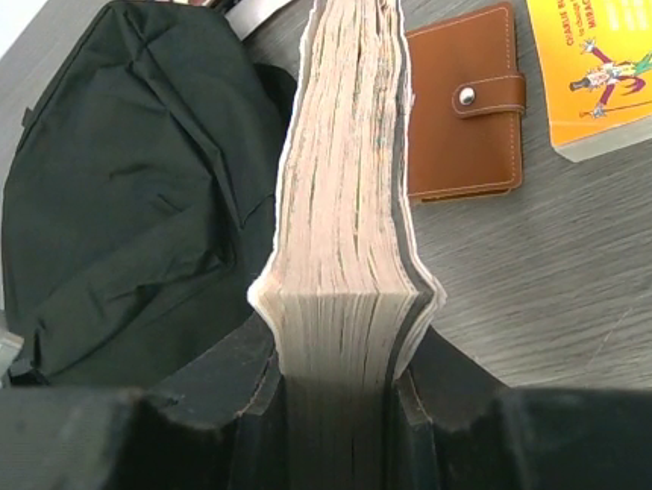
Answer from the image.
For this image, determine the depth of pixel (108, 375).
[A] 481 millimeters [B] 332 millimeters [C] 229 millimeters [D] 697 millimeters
A
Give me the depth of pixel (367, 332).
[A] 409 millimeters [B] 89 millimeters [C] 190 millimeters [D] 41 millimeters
B
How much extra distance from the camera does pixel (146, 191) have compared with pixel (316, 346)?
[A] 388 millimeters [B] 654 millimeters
A
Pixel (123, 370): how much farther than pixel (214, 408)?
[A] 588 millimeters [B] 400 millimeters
B
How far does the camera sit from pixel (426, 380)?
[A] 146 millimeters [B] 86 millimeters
B
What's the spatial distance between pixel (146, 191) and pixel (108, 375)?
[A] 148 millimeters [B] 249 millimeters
A
